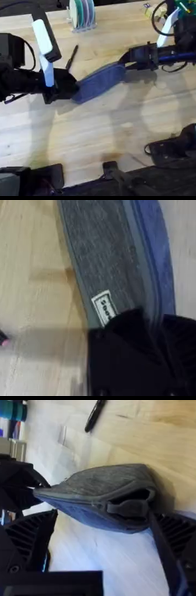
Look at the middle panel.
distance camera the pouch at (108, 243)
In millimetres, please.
213 millimetres
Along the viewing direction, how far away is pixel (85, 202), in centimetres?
22.5 centimetres
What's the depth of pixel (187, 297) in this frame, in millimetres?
283 millimetres
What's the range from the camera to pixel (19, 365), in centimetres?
25.9 centimetres
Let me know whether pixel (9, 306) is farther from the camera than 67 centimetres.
no
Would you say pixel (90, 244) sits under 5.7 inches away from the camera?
no
